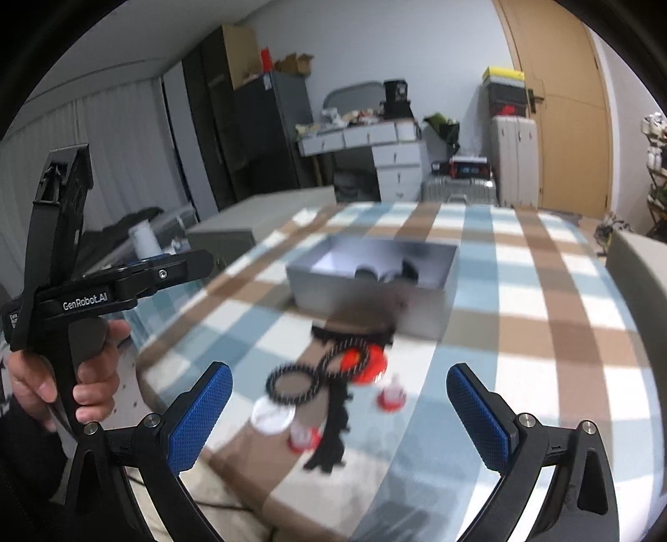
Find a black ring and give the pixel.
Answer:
(292, 382)

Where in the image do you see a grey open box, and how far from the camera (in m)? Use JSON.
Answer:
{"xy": [375, 288], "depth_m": 0.242}

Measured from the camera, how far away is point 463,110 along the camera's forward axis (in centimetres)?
149.9

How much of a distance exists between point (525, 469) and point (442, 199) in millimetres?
1580

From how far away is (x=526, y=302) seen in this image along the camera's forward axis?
25.2 cm

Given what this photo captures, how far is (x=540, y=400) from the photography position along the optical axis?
0.152 meters

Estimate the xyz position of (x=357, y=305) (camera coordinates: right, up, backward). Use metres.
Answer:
(0.017, -0.016, -0.268)

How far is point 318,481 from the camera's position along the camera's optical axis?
145 mm

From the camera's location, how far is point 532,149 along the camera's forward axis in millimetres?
1078

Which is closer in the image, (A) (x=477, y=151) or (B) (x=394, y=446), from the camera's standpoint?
(B) (x=394, y=446)

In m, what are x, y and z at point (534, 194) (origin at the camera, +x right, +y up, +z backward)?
(1.253, 0.620, -1.231)

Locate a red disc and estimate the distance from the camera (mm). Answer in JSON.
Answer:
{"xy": [376, 365], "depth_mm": 224}

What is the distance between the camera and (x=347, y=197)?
2.065 metres

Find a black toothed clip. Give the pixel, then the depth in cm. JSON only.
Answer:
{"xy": [334, 434], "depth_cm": 17.1}

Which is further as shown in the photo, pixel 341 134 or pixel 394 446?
pixel 341 134

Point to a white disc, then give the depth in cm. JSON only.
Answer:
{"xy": [273, 415], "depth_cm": 20.0}

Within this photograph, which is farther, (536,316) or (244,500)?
(536,316)

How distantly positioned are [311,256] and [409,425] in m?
0.237

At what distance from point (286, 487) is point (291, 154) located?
2.193 metres

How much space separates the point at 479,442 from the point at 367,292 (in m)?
0.189

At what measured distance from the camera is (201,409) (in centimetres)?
7.5

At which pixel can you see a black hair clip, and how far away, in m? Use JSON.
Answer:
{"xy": [354, 334], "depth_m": 0.258}

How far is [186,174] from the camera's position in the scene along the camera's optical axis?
102.11 inches
